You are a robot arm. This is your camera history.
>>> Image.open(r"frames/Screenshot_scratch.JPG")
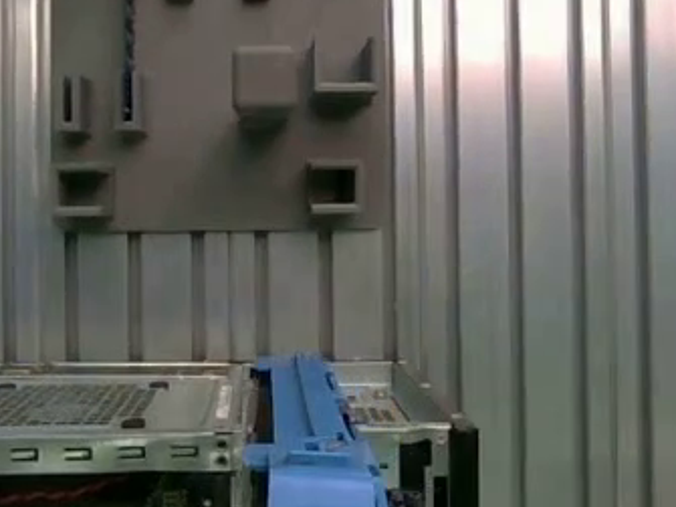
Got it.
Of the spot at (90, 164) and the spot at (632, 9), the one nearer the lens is the spot at (90, 164).
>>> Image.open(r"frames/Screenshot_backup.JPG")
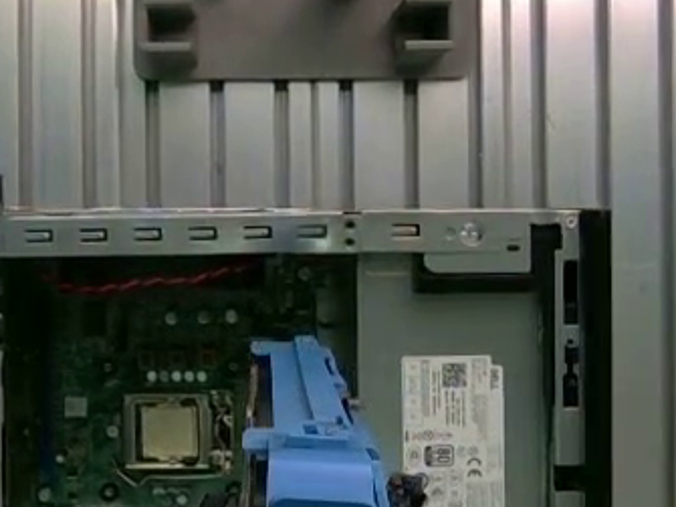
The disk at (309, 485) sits 13 centimeters from the camera.
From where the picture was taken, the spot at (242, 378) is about 47 centimeters away.
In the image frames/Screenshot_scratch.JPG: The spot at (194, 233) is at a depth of 49 centimeters.
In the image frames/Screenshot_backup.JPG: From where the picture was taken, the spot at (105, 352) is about 47 centimeters away.
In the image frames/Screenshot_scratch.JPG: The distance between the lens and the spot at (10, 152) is 48 centimeters.
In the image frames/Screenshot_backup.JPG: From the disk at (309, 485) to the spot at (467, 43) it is 40 centimeters.
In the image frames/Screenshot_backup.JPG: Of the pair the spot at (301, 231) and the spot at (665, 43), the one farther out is the spot at (665, 43).
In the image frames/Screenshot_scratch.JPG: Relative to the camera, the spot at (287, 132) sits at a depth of 49 centimeters.
